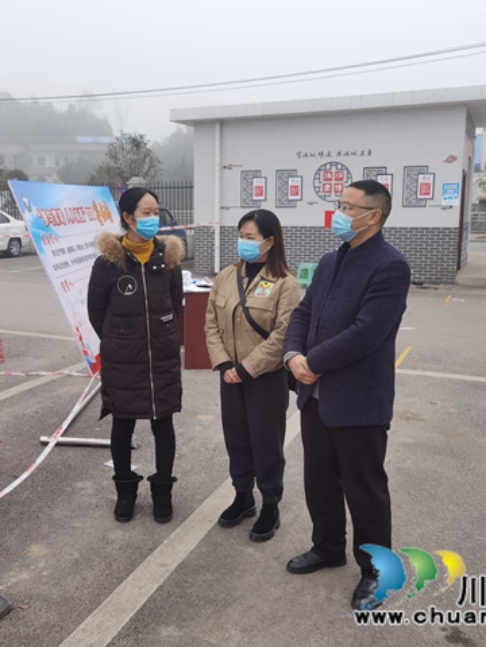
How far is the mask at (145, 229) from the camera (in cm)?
316.2
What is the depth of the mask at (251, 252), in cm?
312.8
